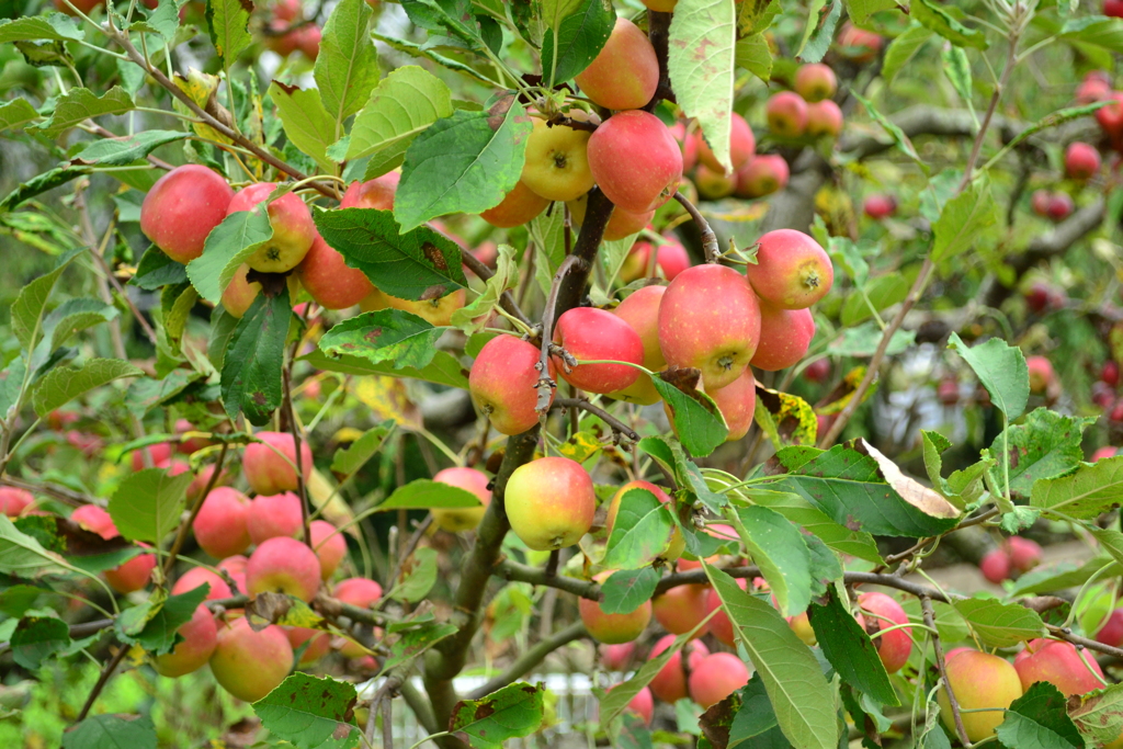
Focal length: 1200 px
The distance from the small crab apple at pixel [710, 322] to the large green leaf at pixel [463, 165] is 116 mm.
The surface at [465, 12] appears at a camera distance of 489 mm.
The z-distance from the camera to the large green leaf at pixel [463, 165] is 470 mm.
